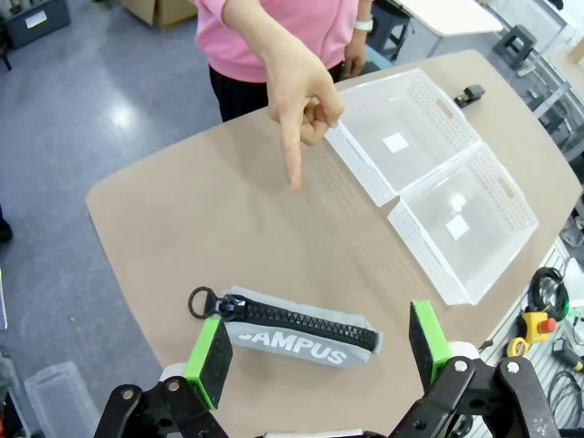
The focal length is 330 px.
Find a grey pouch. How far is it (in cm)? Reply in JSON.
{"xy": [265, 323], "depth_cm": 37.3}
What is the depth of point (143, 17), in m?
1.790
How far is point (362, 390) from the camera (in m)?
0.451
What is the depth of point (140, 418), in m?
0.083
